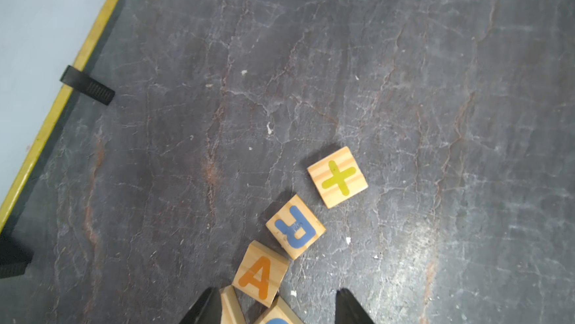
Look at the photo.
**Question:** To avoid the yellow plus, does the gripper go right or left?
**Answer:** Left

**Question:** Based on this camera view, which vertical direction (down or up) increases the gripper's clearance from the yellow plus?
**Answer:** Down

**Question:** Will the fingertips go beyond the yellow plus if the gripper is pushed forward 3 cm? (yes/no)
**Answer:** No

